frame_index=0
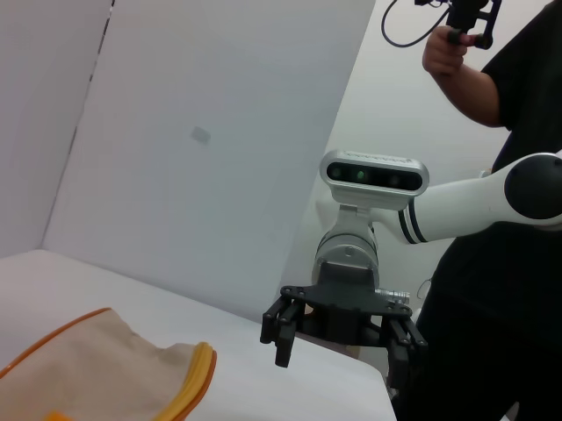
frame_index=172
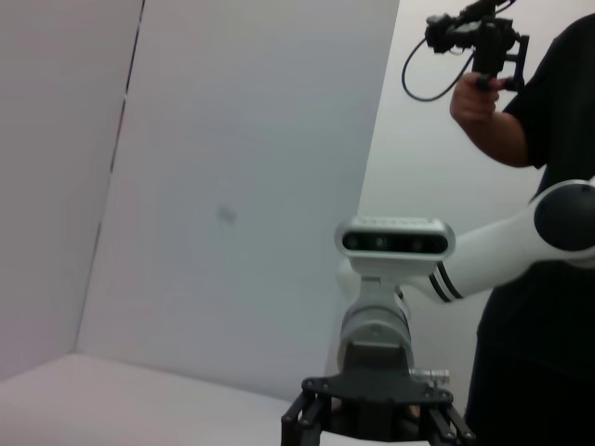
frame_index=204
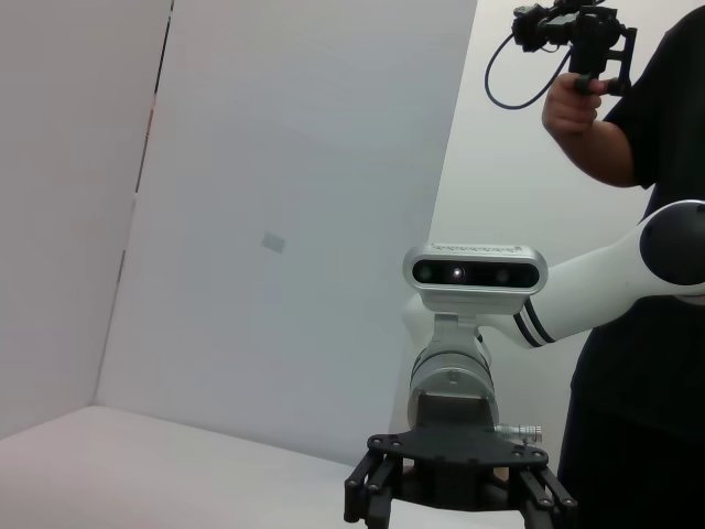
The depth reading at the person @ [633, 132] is 91.6 cm.
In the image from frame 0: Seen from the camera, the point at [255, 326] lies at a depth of 85.2 cm.
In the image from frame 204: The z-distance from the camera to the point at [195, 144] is 88.8 cm.
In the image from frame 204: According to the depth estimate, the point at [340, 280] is 86.5 cm from the camera.
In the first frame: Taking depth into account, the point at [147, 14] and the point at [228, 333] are 51.6 cm apart.
